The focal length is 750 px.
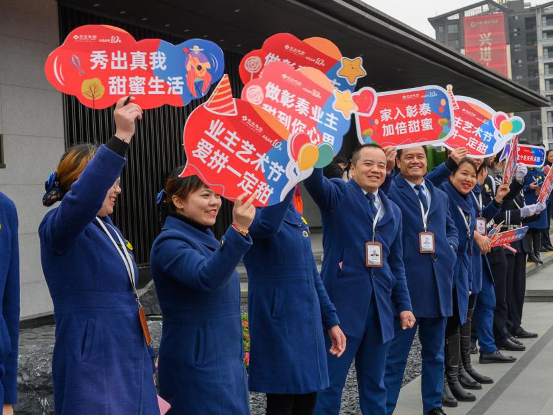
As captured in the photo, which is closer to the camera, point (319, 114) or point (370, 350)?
point (319, 114)

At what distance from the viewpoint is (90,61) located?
304cm

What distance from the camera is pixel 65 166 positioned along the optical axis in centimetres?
271

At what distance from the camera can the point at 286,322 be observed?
3514mm

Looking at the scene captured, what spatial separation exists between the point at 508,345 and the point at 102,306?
5464mm

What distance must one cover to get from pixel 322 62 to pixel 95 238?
6.25ft

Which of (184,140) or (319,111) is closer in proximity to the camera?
(184,140)

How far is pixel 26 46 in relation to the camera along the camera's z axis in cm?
900

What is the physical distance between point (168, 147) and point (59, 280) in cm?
946

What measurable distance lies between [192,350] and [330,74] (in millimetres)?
1856

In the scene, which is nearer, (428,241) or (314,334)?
(314,334)

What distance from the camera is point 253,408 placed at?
5.47 meters

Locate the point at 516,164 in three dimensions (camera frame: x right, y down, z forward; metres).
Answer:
(2.15, -0.39, 6.75)

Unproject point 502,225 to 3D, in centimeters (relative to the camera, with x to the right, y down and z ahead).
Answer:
(203, 16, 680)

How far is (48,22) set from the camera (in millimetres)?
9253

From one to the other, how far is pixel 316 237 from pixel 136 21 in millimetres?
12054

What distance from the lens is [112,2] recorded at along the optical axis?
943cm

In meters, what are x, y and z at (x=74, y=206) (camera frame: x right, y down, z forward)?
(-0.65, 0.00, 2.43)

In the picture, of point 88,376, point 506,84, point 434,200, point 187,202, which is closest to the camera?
point 88,376

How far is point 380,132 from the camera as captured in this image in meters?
4.65

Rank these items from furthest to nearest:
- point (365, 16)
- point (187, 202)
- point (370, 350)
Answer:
point (365, 16) > point (370, 350) > point (187, 202)

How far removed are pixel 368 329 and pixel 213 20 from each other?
7.46 metres

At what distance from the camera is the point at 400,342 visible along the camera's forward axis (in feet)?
15.8
